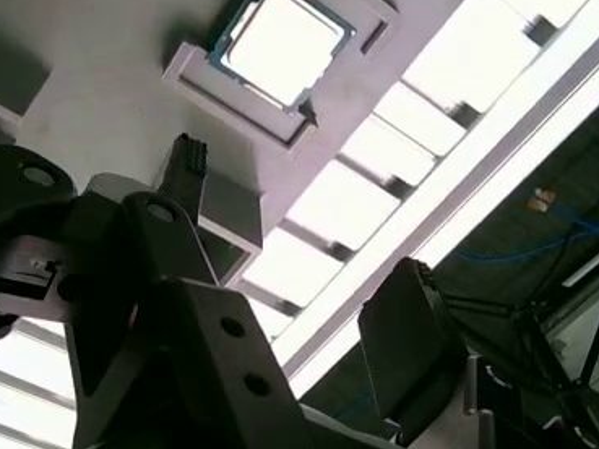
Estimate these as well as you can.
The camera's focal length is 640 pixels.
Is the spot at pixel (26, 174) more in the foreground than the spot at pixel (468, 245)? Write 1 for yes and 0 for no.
1
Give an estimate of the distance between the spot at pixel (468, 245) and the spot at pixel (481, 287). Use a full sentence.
Going straight from the spot at pixel (468, 245) to the spot at pixel (481, 287) covers 12.7cm.
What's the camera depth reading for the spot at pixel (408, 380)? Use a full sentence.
The spot at pixel (408, 380) has a depth from the camera of 13.1cm.
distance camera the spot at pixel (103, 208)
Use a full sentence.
The distance from the camera to the spot at pixel (103, 208) is 11.3cm.
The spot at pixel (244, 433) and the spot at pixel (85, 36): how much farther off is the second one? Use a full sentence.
The camera's distance to the spot at pixel (85, 36) is greater than its distance to the spot at pixel (244, 433) by 15.6cm.
